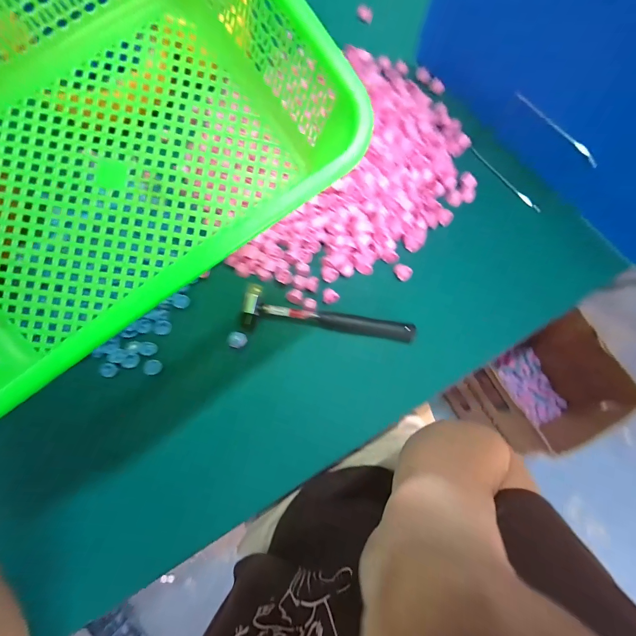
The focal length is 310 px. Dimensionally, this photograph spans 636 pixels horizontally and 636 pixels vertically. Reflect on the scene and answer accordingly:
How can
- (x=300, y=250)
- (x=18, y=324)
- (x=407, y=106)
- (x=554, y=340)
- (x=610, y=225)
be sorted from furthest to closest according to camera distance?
(x=554, y=340) > (x=610, y=225) > (x=407, y=106) > (x=300, y=250) > (x=18, y=324)

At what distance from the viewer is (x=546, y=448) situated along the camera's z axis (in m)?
0.72

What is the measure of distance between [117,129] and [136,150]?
23 millimetres

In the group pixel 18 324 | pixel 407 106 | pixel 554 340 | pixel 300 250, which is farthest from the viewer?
pixel 554 340

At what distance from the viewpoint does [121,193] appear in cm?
26.7

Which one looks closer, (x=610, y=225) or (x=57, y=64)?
(x=57, y=64)

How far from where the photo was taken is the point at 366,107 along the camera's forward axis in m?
0.21

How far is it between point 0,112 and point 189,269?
0.23 meters

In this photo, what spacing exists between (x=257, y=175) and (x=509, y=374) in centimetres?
98.7

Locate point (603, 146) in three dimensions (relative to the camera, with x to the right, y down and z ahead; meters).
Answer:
(0.678, -0.408, 0.740)

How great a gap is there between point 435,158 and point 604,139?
582mm

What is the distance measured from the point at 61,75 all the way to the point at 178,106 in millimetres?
94

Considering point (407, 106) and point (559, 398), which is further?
point (559, 398)

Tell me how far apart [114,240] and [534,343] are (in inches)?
45.83

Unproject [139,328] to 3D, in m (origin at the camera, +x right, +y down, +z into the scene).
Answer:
(-0.240, 0.014, 0.419)

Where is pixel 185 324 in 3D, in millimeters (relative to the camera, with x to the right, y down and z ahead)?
(-184, 9, 435)

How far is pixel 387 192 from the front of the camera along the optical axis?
457mm

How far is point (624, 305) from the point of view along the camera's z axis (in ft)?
3.54

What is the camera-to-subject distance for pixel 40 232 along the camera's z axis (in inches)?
10.27

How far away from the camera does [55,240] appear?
10.30 inches

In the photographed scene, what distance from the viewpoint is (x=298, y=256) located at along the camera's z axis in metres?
0.46

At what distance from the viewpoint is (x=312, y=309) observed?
0.43 m
